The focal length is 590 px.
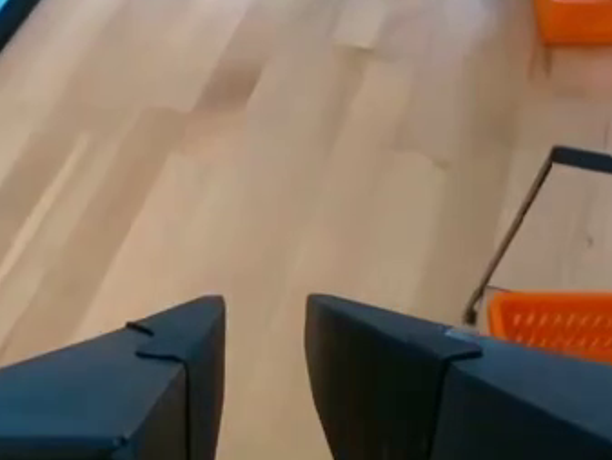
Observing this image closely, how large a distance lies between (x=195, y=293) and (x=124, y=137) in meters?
0.180

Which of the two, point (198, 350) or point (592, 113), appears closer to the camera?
point (198, 350)

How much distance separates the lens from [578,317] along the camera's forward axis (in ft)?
1.152

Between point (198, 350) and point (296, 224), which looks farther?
point (296, 224)

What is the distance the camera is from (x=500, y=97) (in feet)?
1.803

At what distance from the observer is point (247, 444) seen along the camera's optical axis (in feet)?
1.278

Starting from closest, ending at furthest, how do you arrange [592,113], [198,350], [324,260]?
[198,350]
[324,260]
[592,113]

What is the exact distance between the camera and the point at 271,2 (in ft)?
2.056

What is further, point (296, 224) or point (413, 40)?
point (413, 40)

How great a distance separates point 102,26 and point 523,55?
424mm

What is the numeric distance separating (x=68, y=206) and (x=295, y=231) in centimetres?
19.9

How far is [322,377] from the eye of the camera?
0.099 metres

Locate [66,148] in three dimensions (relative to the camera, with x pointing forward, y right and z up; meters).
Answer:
(0.524, -0.225, 0.077)

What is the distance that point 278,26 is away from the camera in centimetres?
60.7

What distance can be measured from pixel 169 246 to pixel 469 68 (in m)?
0.321

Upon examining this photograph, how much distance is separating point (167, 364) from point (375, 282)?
1.297ft

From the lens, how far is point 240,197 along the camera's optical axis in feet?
1.623

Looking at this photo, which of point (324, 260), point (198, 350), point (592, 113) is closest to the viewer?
point (198, 350)

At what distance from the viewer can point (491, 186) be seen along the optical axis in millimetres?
499

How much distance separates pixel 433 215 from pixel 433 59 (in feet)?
0.577

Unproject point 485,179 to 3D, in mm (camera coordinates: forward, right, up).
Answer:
(503, 141, 41)

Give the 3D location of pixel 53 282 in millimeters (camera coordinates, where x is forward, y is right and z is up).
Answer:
(450, -204, -43)

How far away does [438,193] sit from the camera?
495mm
